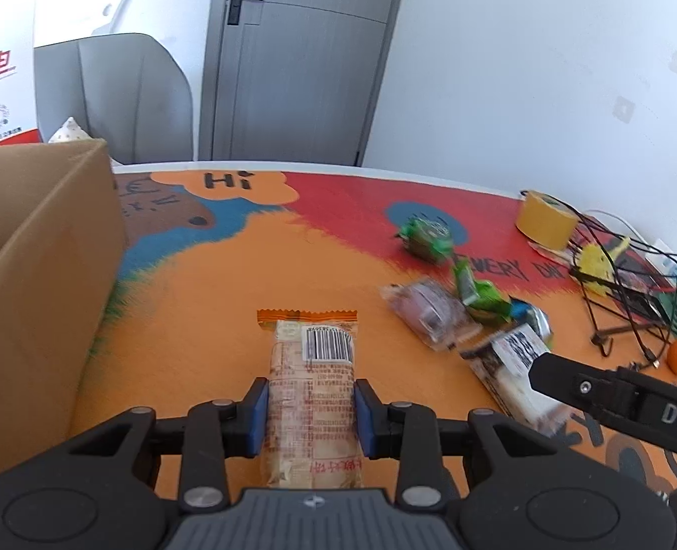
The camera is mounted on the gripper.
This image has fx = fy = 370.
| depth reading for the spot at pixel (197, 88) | 59.5 in |
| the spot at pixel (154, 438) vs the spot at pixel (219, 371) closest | the spot at pixel (154, 438) |
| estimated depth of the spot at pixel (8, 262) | 3.6 in |
